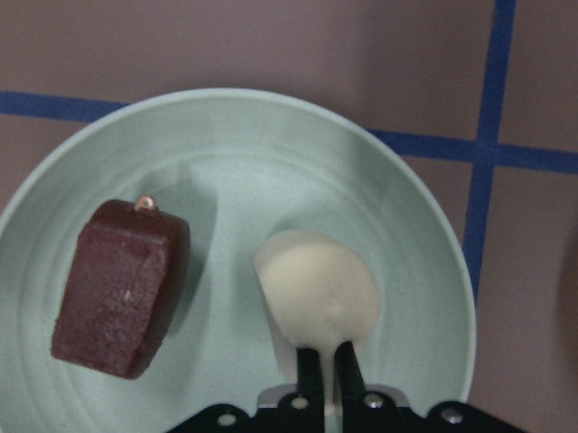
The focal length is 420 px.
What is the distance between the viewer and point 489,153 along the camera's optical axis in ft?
0.650

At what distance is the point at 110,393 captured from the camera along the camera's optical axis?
0.194 meters

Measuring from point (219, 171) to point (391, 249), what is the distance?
0.280 ft

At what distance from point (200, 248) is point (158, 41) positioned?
0.096m

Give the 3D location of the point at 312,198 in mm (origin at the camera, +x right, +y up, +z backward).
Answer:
(9, 8, -191)

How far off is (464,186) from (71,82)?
7.39 inches

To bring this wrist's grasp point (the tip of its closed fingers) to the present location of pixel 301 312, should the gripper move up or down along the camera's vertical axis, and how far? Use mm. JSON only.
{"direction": "up", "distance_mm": 22}

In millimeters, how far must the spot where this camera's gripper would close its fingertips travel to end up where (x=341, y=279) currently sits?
35

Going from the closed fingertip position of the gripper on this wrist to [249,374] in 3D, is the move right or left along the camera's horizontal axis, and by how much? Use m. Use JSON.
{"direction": "left", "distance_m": 0.032}

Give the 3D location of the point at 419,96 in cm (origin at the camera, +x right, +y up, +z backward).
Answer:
(5.9, 5.6, -19.5)

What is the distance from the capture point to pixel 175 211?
190mm

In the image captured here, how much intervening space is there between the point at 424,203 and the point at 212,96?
0.095 metres

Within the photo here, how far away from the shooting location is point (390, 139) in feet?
0.641

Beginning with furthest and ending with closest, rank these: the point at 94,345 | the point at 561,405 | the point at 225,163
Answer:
the point at 561,405
the point at 225,163
the point at 94,345

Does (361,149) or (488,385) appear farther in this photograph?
(488,385)

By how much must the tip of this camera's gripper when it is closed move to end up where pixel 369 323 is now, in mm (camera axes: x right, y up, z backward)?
(19, 15, -6)

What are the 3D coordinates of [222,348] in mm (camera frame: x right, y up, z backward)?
(-33, -63, -196)

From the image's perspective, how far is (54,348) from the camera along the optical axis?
0.506 feet

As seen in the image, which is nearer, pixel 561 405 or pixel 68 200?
pixel 68 200

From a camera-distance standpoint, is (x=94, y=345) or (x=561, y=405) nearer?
(x=94, y=345)

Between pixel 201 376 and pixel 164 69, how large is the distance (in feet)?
0.470

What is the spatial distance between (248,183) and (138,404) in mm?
116

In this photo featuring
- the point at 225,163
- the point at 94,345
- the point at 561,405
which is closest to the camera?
the point at 94,345

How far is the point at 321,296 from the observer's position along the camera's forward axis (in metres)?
0.161

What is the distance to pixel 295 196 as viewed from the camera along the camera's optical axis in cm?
19.2

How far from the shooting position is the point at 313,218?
0.193 metres

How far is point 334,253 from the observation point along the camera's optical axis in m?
0.168
